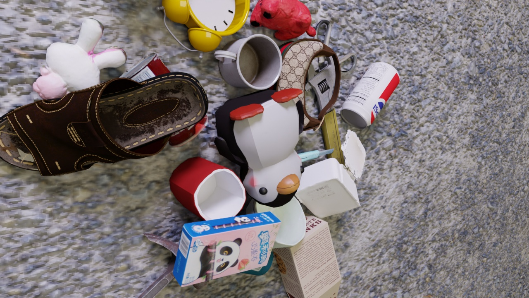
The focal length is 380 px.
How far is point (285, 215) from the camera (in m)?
0.65
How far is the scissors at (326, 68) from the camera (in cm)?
74.1
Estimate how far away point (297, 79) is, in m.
0.65
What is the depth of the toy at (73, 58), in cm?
49.3
